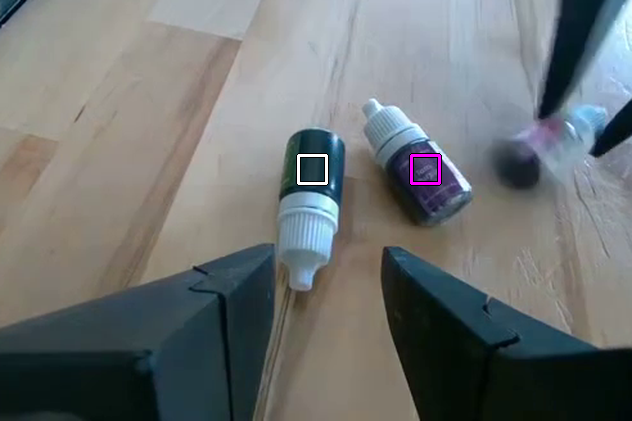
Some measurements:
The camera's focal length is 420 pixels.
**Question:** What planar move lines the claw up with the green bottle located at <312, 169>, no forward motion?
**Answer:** 0.5 cm left, then 1.8 cm up

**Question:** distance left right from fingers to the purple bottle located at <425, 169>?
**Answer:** 3.1 cm right

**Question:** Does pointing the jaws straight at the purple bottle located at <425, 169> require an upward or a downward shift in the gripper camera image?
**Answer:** Up

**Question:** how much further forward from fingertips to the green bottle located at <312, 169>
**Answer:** 2.5 cm

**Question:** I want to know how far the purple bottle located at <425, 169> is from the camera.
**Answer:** 13.0 cm

